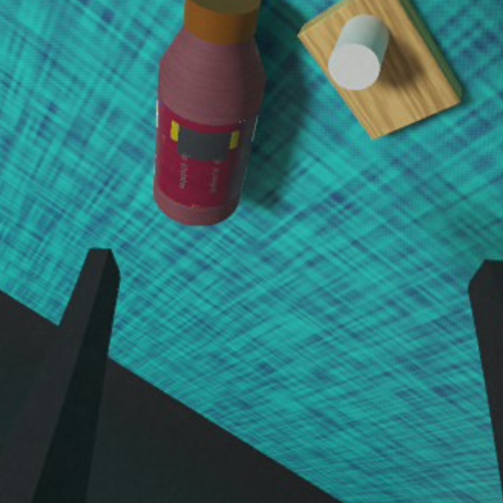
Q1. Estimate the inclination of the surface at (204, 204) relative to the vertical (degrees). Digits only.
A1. 62

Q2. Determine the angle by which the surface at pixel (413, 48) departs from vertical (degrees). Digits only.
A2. 90

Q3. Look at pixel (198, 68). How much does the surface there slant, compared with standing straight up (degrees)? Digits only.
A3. 64

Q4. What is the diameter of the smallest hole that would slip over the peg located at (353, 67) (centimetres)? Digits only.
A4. 1.9

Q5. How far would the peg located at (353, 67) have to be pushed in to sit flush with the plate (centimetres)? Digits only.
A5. 2.5

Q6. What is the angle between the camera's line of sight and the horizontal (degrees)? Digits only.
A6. 38

